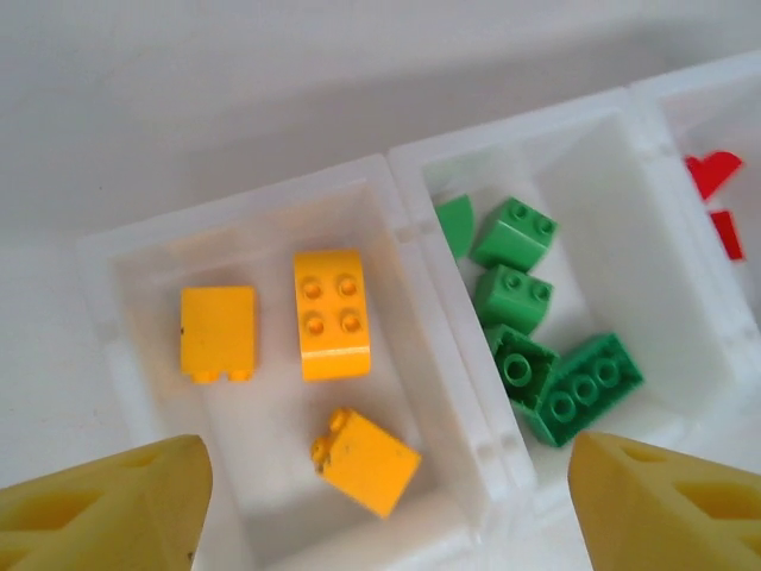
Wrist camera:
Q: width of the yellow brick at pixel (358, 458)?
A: 43 mm.
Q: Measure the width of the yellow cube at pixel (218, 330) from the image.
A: 32 mm.
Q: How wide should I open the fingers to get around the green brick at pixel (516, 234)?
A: 35 mm.
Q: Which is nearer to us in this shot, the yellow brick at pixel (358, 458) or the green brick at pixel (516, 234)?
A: The yellow brick.
